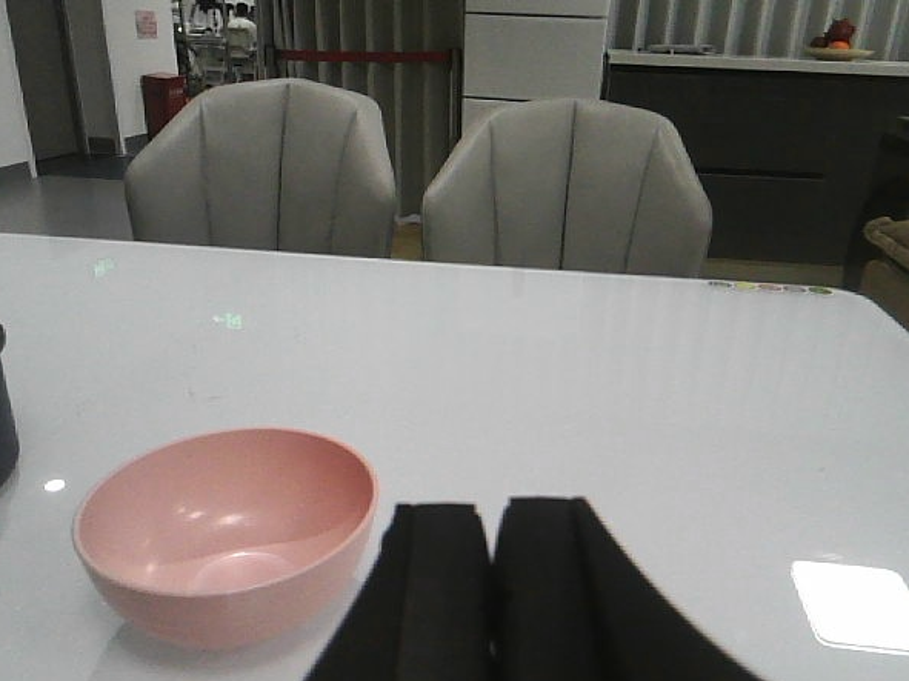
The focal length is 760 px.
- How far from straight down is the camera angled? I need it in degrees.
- 68 degrees
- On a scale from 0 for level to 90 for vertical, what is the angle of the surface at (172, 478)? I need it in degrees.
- 45 degrees
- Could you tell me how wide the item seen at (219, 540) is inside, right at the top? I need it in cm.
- 12.9 cm
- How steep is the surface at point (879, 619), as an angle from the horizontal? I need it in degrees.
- 0 degrees
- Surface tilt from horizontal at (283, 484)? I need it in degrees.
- 57 degrees
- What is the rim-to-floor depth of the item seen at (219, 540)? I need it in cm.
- 4.6 cm
